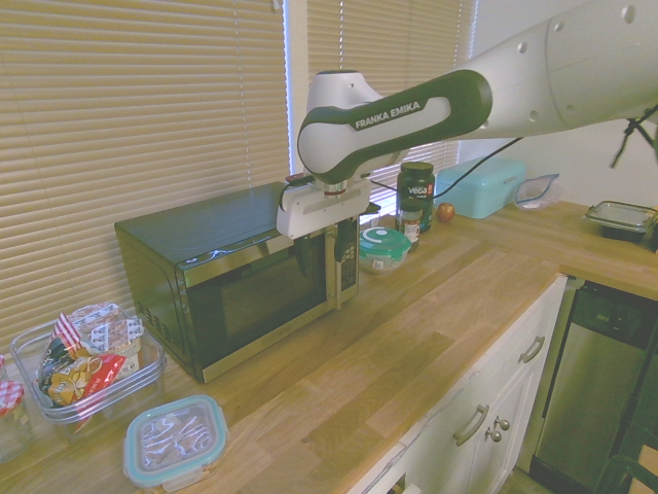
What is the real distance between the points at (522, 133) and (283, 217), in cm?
37.1
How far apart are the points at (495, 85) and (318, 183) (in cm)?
32.7
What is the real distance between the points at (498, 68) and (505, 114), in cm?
4.5
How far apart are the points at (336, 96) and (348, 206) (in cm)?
20.9
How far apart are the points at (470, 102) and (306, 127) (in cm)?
20.8
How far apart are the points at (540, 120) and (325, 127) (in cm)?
23.9
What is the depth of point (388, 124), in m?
0.463
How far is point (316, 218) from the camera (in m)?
0.704
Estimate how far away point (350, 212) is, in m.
0.763
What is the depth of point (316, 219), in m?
0.705
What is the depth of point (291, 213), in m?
0.658
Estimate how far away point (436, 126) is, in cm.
43.2
